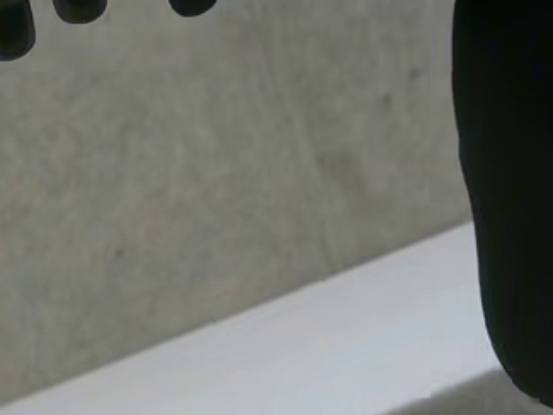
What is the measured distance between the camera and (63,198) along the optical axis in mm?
622

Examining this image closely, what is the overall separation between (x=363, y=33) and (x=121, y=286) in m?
0.346

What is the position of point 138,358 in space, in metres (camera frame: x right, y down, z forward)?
(-0.134, 0.146, 0.631)

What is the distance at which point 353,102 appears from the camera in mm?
691

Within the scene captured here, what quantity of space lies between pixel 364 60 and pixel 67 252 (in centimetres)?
35.0

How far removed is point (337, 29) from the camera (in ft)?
2.229

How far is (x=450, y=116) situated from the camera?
0.726 metres

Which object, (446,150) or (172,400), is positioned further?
(446,150)

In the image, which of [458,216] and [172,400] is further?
[458,216]

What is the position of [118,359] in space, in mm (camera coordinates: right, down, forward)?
(-157, 151, 642)

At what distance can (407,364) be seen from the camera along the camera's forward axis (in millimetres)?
427

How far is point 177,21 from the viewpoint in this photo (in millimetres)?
637

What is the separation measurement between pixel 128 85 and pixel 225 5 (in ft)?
0.391

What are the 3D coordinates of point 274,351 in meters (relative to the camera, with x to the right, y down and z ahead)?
(-0.002, 0.115, 0.529)

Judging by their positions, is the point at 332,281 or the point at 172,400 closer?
the point at 172,400

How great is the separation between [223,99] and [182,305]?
0.677ft

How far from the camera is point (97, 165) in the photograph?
24.72 inches

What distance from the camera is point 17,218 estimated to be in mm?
611

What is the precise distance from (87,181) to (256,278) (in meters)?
0.193

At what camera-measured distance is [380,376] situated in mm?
422

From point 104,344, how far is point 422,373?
0.350 metres
